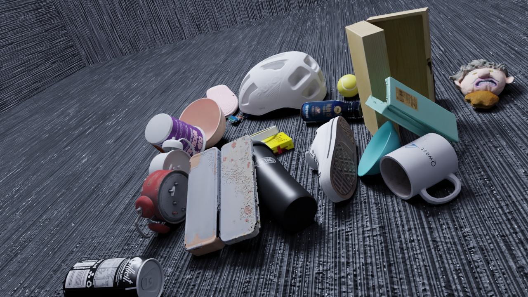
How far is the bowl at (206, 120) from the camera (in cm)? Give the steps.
Edges: (190, 103), (221, 137)
True size ~ 13.2 cm
Apparent size = sqrt((221 - 190)**2 + (137 - 103)**2) = 46 px
Focal length ~ 380 px
Distance from the camera = focal length * true size / apparent size = 380 * 13.2 / 46 = 109.0 cm
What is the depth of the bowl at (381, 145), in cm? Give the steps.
Edges: (395, 129), (359, 176)
True size ~ 11.4 cm
Apparent size = sqrt((395 - 359)**2 + (176 - 129)**2) = 59 px
Distance from the camera = focal length * true size / apparent size = 380 * 11.4 / 59 = 73.4 cm
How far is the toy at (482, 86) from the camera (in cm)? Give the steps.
Edges: (464, 97), (506, 67)
True size ~ 12.0 cm
Apparent size = sqrt((506 - 464)**2 + (97 - 67)**2) = 52 px
Distance from the camera = focal length * true size / apparent size = 380 * 12.0 / 52 = 87.7 cm
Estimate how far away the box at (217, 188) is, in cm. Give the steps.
Edges: (224, 144), (223, 247)
True size ~ 19.4 cm
Apparent size = sqrt((224 - 223)**2 + (247 - 144)**2) = 103 px
Distance from the camera = focal length * true size / apparent size = 380 * 19.4 / 103 = 71.6 cm
